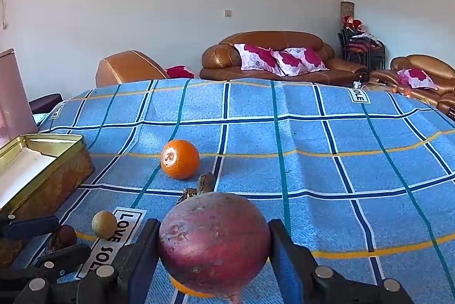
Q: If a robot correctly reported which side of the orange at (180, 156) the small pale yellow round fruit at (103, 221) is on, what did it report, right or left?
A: left
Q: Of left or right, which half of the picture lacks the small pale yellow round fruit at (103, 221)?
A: right
